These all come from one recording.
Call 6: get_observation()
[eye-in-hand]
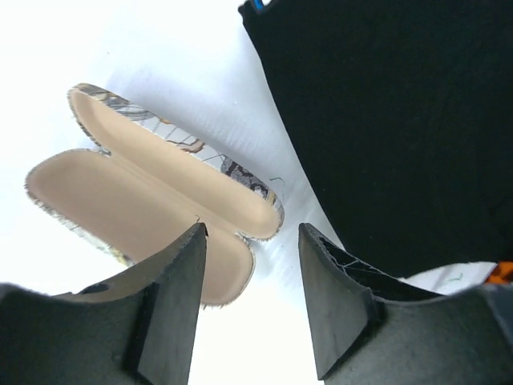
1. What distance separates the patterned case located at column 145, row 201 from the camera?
Approximately 0.202 m.
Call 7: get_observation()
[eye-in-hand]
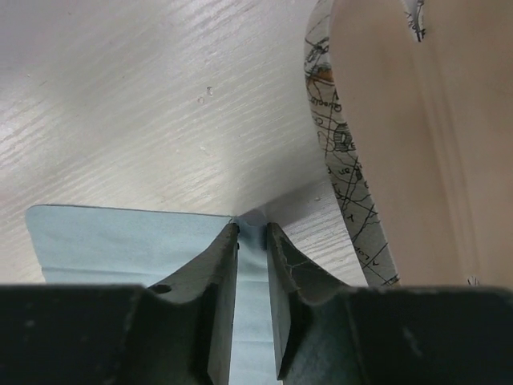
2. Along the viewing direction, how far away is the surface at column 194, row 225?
Approximately 0.153 m.
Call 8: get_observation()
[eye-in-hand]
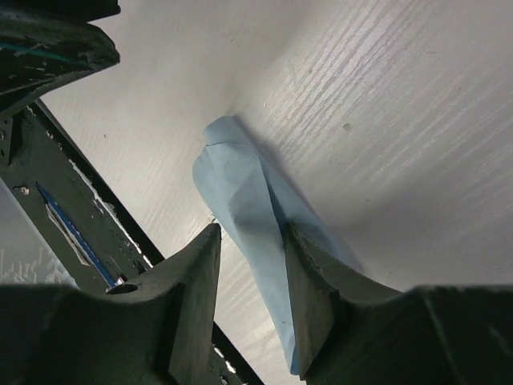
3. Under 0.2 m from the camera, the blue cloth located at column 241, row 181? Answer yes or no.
Yes.
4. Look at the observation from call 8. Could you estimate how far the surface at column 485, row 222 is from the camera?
Approximately 0.107 m.
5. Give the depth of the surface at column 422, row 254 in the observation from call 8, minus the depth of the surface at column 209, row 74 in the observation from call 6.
-0.104 m.
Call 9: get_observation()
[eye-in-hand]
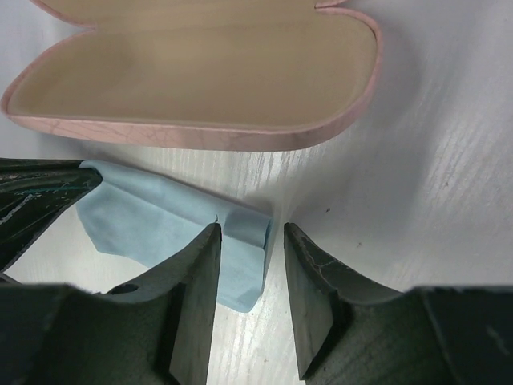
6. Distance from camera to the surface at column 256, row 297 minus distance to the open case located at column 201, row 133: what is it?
Approximately 0.079 m.
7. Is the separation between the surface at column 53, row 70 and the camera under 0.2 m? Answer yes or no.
Yes.
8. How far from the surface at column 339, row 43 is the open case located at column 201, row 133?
Approximately 0.055 m.
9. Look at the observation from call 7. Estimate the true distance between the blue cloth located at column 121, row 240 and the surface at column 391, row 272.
Approximately 0.129 m.
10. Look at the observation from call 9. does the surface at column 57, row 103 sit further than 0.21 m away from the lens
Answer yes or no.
No.
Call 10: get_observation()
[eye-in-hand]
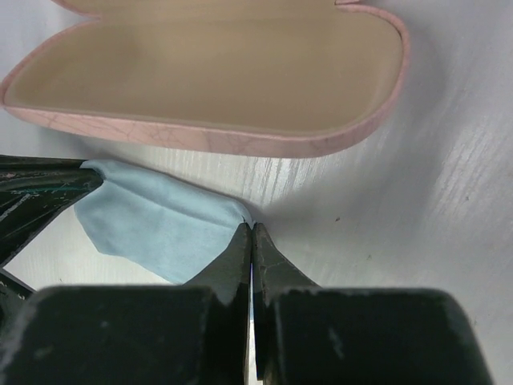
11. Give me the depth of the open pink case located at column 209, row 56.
Approximately 0.120 m.
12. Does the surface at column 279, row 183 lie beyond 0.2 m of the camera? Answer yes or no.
No.
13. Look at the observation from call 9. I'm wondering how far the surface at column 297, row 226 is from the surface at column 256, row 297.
Approximately 0.057 m.
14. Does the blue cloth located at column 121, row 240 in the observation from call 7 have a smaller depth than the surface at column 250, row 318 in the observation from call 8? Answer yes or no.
Yes.
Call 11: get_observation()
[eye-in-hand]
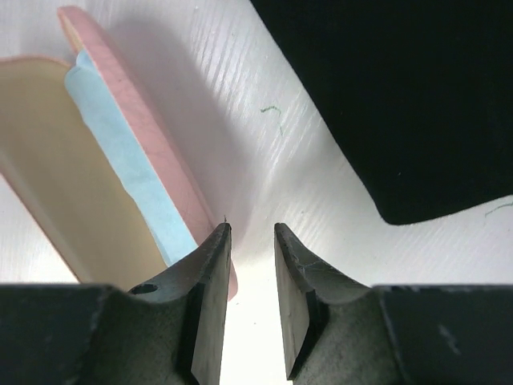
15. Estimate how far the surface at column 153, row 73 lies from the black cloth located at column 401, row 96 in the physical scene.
Approximately 0.128 m.
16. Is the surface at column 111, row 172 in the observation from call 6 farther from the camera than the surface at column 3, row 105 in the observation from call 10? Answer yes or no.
Yes.
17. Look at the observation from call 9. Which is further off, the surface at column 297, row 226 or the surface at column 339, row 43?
The surface at column 297, row 226.
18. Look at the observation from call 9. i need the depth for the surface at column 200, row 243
Approximately 0.114 m.
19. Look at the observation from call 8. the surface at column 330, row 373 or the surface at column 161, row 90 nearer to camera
The surface at column 330, row 373.
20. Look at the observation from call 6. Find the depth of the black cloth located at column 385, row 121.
Approximately 0.191 m.
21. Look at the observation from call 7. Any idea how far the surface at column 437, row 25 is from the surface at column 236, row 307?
Approximately 0.156 m.
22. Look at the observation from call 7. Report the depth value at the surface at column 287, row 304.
Approximately 0.056 m.
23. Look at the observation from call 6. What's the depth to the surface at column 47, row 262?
Approximately 0.250 m.
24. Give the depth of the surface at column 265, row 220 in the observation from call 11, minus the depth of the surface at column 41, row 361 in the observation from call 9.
0.163 m.
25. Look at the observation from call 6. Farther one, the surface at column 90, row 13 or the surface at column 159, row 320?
The surface at column 90, row 13.
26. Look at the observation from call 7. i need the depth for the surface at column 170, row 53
Approximately 0.120 m.
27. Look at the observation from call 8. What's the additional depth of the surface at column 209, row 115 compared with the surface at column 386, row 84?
Approximately 0.047 m.
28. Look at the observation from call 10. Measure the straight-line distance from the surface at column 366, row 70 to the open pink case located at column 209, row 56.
Approximately 0.061 m.
